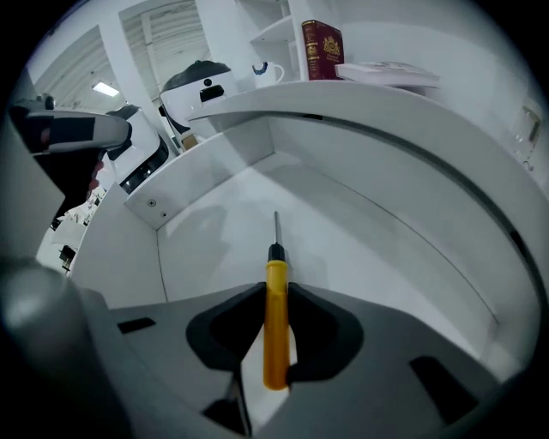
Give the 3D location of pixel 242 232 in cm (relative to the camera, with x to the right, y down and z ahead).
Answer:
(-4.6, 1.6, 16.0)

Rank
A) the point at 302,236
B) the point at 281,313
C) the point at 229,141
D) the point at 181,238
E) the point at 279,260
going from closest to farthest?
the point at 281,313
the point at 279,260
the point at 302,236
the point at 181,238
the point at 229,141

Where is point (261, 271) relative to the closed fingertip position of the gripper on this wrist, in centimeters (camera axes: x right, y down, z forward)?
(-1.1, 0.1, 2.3)

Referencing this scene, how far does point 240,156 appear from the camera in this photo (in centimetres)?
22.7

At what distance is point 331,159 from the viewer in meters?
0.17

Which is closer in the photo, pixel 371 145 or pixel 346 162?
pixel 371 145

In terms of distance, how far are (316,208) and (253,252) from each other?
0.10m

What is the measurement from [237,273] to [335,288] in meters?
0.10

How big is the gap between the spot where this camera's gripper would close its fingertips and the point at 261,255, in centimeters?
3.8

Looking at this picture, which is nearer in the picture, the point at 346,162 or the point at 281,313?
the point at 281,313

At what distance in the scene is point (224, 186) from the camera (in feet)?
0.73

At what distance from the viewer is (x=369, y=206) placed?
152 millimetres

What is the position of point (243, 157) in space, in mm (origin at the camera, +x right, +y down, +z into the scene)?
(-68, -122, 231)

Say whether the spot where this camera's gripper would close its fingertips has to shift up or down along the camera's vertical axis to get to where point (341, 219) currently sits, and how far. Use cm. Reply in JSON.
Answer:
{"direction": "up", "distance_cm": 5.4}

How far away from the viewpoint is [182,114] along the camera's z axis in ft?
1.92

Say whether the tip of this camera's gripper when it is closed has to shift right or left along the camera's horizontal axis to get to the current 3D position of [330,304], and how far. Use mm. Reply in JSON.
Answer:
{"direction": "right", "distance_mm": 37}

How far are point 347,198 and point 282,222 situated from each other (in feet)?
0.32

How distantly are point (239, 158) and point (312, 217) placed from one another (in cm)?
17.8

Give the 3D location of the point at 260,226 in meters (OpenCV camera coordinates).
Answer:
(-0.023, 0.008, 0.161)

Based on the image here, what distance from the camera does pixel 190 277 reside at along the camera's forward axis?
0.440 ft

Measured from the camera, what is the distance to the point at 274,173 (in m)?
0.22

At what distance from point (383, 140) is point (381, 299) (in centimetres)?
15.9

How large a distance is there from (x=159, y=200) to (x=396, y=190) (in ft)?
1.11

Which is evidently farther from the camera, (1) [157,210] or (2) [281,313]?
(1) [157,210]

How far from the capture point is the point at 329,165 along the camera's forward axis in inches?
7.11

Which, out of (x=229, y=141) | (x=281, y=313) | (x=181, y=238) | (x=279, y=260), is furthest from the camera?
(x=229, y=141)

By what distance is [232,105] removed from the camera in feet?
0.32
